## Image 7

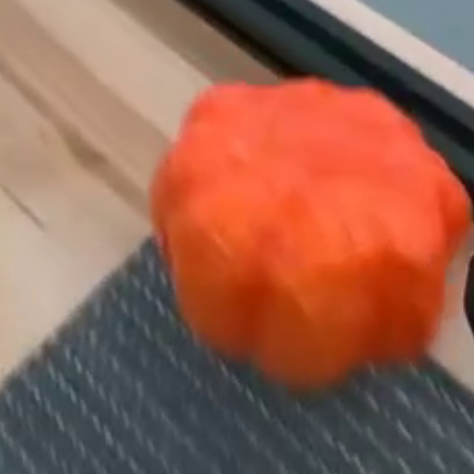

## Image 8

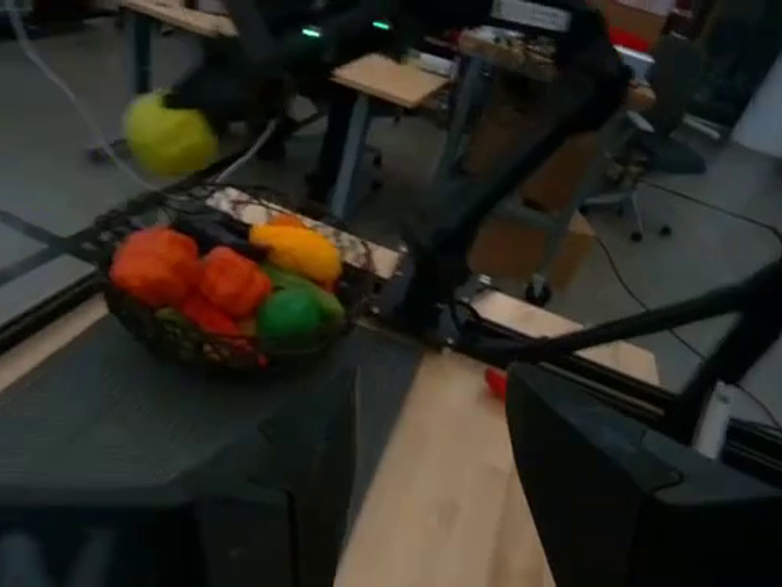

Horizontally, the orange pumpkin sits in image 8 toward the left.
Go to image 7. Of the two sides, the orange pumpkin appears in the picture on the right.
